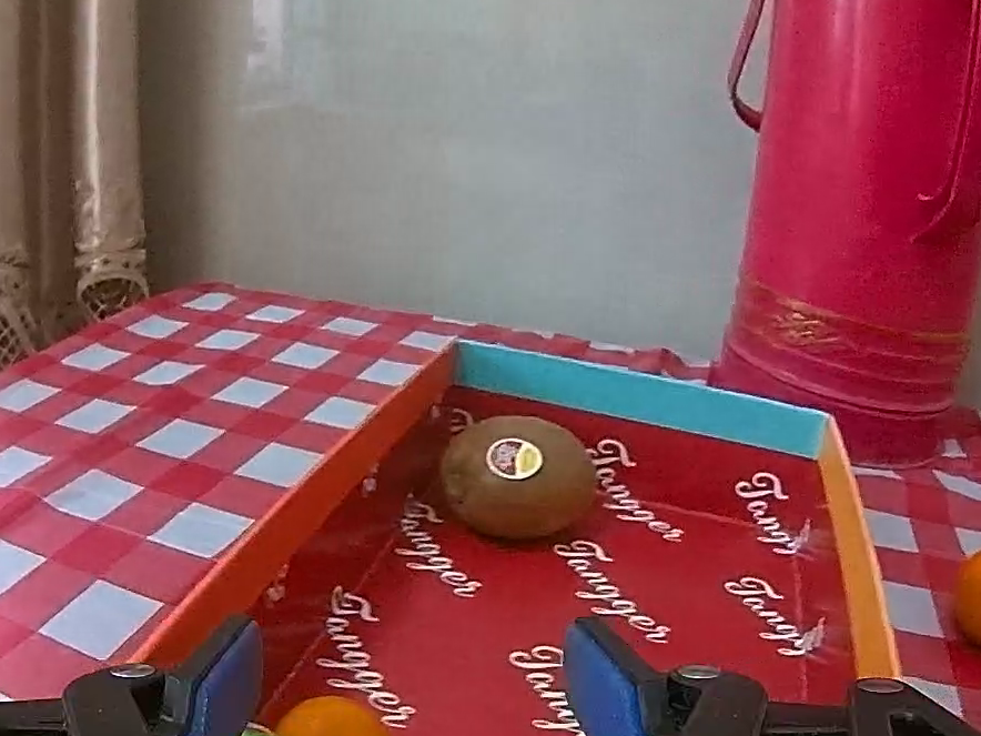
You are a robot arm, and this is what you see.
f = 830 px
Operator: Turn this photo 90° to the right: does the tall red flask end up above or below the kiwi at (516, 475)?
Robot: Below.
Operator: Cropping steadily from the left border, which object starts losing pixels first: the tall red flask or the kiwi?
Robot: The kiwi.
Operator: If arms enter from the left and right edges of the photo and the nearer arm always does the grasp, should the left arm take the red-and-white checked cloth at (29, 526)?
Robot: Yes.
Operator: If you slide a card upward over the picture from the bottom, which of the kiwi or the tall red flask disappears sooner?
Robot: The kiwi.
